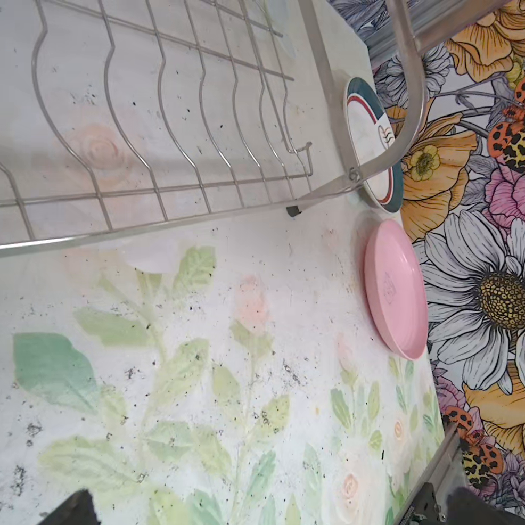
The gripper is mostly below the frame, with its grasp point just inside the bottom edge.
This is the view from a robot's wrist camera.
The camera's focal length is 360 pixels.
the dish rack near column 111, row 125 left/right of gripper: Left.
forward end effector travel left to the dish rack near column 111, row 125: 20 centimetres.
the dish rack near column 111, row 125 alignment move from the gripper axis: 11 centimetres to the left, then 8 centimetres up.
